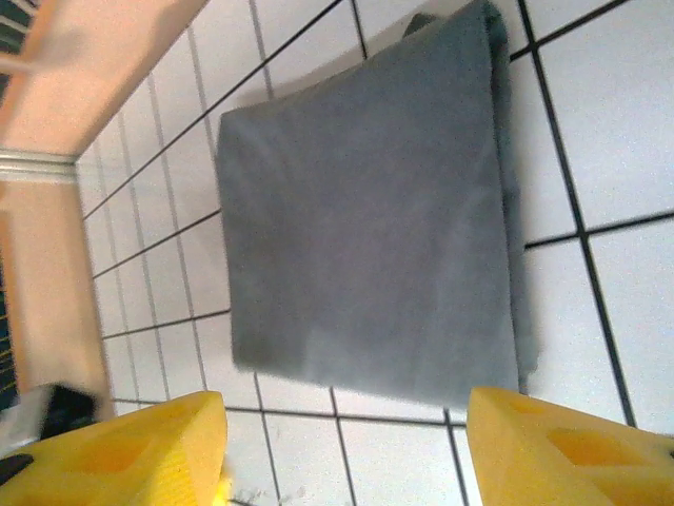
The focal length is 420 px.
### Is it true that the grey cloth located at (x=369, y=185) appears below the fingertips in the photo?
no

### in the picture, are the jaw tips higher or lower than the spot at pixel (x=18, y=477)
higher

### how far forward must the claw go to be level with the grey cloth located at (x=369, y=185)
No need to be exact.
around 17cm

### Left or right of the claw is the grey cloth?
right

